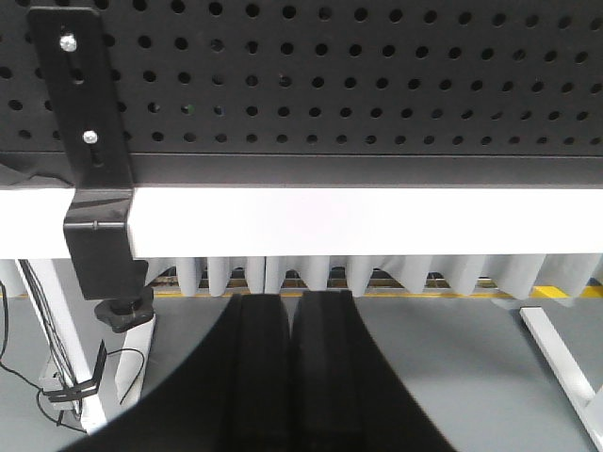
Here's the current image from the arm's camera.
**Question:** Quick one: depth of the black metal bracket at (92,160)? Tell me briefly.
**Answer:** Close to 255 millimetres.

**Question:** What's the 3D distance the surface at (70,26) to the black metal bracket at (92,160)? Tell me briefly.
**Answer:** The distance is about 72 millimetres.

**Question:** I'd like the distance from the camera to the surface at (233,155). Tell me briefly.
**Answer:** 261 millimetres or so.

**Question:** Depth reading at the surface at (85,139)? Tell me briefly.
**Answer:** Maybe 246 millimetres.

